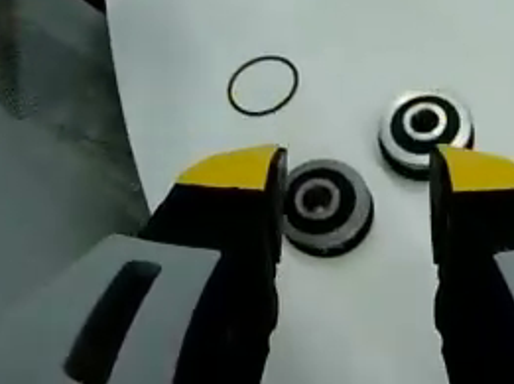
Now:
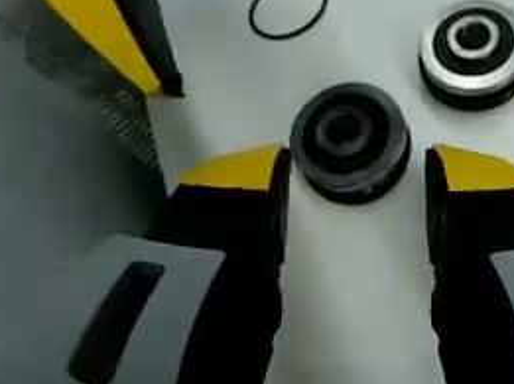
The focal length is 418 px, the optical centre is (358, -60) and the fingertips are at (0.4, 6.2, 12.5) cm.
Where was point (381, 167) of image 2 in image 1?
[350, 229]
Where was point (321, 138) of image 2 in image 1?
[299, 205]
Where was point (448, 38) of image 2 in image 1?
[403, 122]
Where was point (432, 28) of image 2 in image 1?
[390, 112]
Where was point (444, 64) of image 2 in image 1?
[400, 143]
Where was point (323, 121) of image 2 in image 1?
[300, 191]
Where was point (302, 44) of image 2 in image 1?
[276, 120]
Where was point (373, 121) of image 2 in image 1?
[341, 191]
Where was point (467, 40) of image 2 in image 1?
[420, 124]
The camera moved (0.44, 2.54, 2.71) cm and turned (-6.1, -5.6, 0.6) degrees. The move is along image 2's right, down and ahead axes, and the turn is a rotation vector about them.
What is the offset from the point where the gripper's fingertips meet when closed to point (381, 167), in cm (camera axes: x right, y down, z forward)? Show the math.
Same point in image 1: (350, 229)
Lens distortion: too large to triangulate
Estimated depth ≈ 12.3 cm
Right of the camera ≈ 0.8 cm
Down from the camera ≈ 7.5 cm
From the fingertips = (right, down, depth) - fingertips = (0.8, 7.5, 12.3) - (0.4, 6.2, 12.5) = (0.4, 1.3, -0.2) cm
Is that point where the fingertips would close? maybe
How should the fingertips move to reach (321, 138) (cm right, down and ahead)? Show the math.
Same point in image 1: (299, 205)
Lens distortion: too large to triangulate
Estimated depth ≈ 13.3 cm
Right of the camera ≈ -1.3 cm
Down from the camera ≈ 6.9 cm
From the fingertips = (right, down, depth) - fingertips = (-1.3, 6.9, 13.3) - (0.4, 6.2, 12.5) = (-1.7, 0.7, 0.8) cm
Is that point where the fingertips would close? maybe
